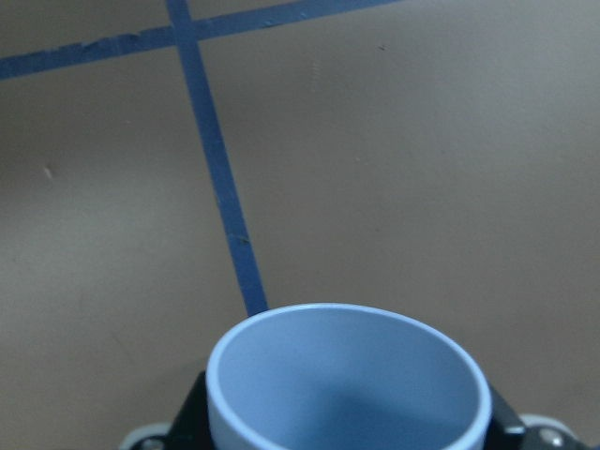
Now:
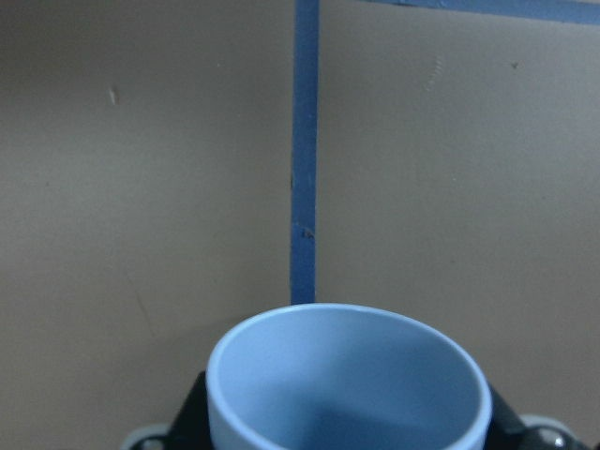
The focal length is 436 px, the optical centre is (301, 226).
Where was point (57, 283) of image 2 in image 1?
[42, 340]
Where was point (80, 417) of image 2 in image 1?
out of view
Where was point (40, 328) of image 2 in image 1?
[37, 381]
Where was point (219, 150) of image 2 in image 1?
[148, 191]
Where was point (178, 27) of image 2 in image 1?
[87, 101]
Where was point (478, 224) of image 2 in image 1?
[390, 190]
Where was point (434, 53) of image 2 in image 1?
[309, 59]
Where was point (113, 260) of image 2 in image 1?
[84, 307]
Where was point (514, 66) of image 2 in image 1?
[382, 48]
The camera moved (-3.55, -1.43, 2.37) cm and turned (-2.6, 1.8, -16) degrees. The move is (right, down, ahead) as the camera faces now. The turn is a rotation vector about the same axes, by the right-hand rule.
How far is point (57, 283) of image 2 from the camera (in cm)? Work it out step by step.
In image 1: (42, 340)
Lens distortion: small
With the camera's turn undone = (42, 340) rotated by (2.6, -1.8, 16) degrees = (6, 243)
Disparity in x = 6 − 57 = -51 px
Pixels from centre = 6 − 301 = -295 px
Depth = (focal length × move right − pixels from centre × move ahead) ÷ disparity = (436 × (-3.55) − (-295) × 2.37) ÷ (-51) = (-1547.8 − (-699.15)) ÷ (-51) = -848.65 ÷ (-51) = 16.6 cm
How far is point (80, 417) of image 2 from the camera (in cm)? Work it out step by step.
In image 1: out of view, so can't triangulate
Estimated depth ≈ 16.6 cm
